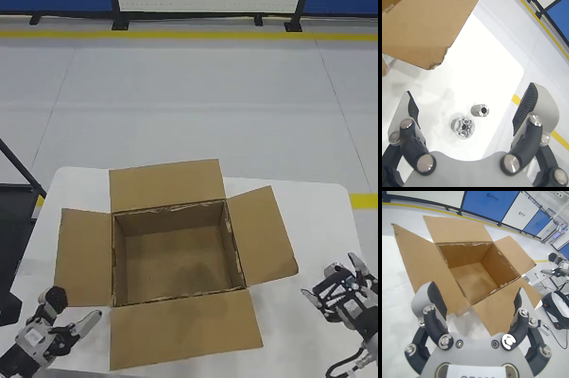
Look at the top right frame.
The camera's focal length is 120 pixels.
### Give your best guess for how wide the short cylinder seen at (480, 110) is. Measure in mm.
37 mm

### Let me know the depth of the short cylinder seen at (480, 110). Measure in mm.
326 mm

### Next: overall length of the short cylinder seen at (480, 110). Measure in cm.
5.8 cm

